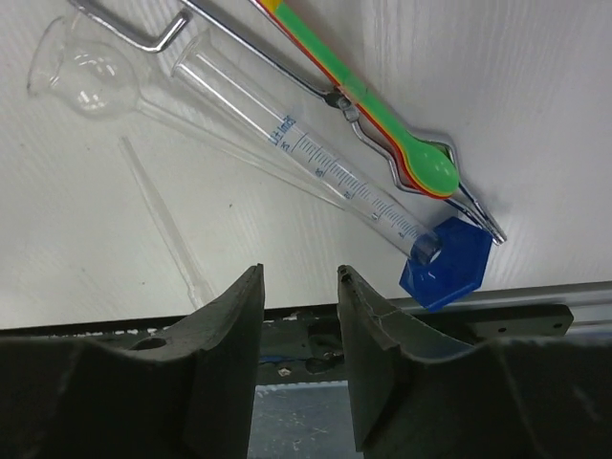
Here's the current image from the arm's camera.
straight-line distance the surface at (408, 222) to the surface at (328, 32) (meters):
0.11
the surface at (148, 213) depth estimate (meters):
0.22
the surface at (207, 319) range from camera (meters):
0.09
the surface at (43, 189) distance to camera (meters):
0.21
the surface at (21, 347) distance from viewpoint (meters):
0.03
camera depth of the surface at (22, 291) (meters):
0.28
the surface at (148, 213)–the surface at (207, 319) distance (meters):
0.15
